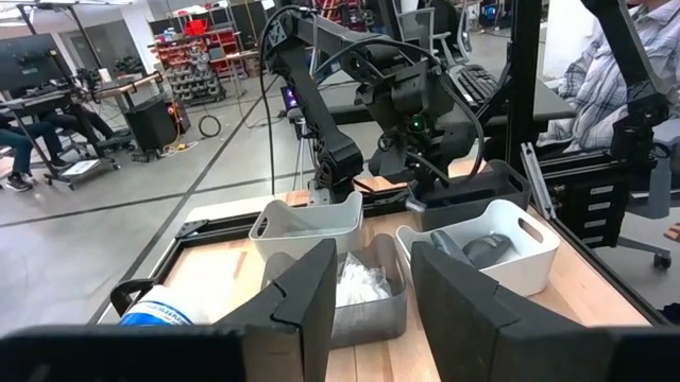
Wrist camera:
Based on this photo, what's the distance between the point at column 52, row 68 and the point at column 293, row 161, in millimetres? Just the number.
2605
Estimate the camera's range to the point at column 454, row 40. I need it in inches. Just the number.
129.6
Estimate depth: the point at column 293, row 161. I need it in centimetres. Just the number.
309.7
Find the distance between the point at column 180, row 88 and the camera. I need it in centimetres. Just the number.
484.0
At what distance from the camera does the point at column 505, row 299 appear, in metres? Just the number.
0.067
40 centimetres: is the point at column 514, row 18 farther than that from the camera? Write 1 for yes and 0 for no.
1
